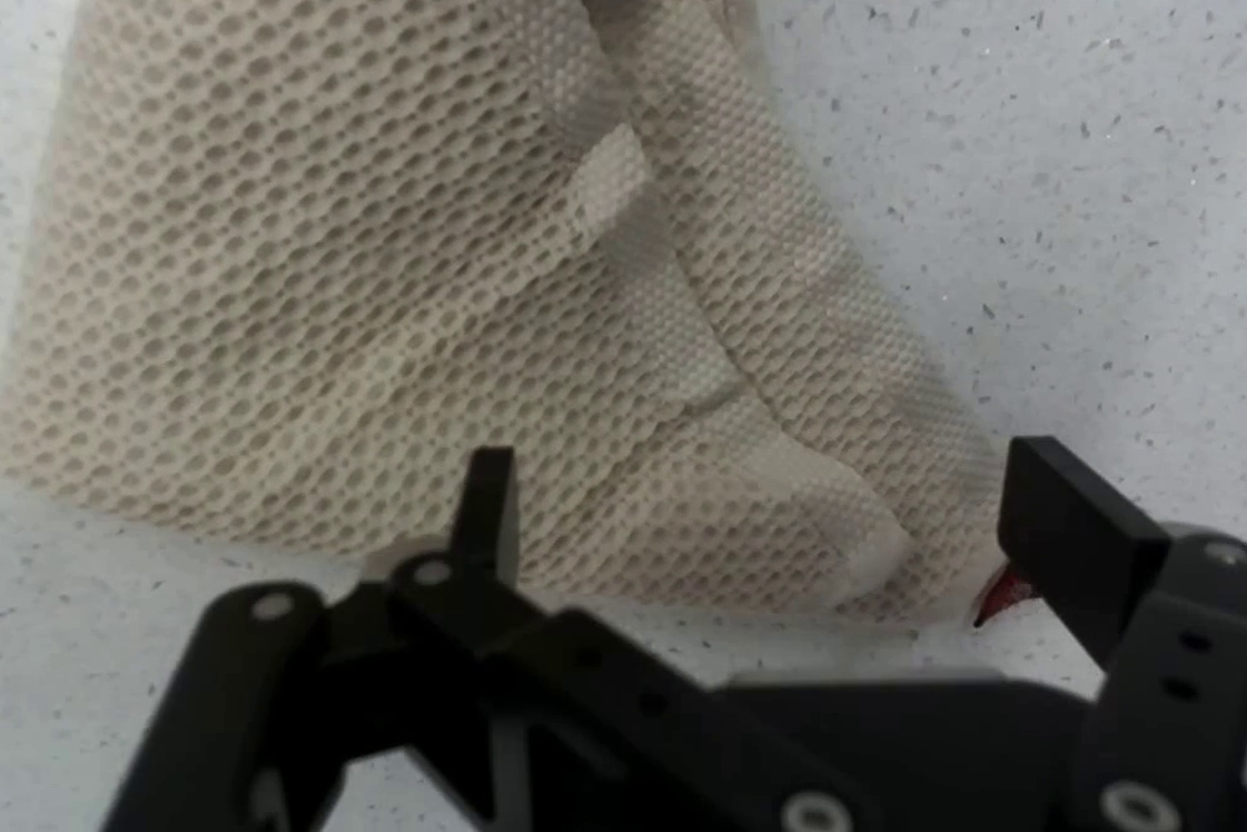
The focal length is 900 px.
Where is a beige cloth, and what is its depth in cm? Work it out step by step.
Location: (436, 226)
Edges: (35, 213), (876, 288)
Span in the image = sqrt((876 - 35)^2 + (288 - 213)^2) = 844 px
Actual span ≈ 18.1 cm
Distance = focal length * actual span / span in the image = 900 * 18.1 / 844 = 19.3 cm
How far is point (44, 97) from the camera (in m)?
0.186
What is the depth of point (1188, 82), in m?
0.218
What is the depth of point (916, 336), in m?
0.226
